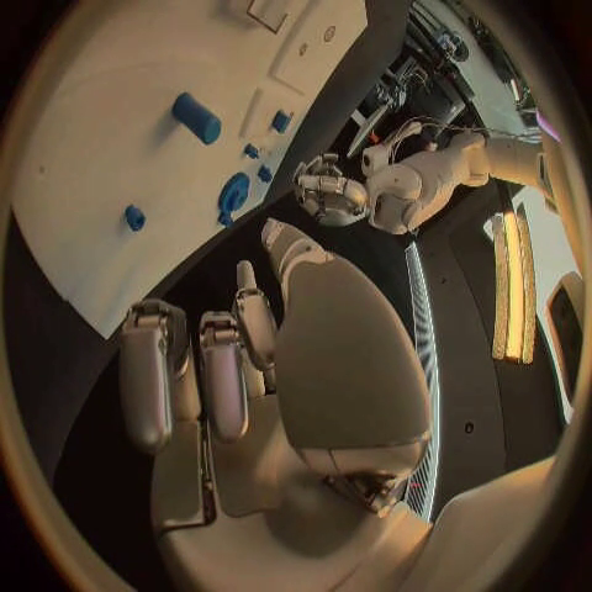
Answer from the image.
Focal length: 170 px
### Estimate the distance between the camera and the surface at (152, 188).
Looks like 9.9cm.

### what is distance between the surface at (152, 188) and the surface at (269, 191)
Around 33.7cm.

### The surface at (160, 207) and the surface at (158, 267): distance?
Around 8.3cm.

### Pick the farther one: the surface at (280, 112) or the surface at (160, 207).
That's the surface at (280, 112).

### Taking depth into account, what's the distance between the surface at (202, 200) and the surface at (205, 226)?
That's roughly 5.4cm.

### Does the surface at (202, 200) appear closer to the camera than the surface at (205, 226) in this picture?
yes

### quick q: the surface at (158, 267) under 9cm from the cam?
no

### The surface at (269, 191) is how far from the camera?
Somewhere near 39.8cm.

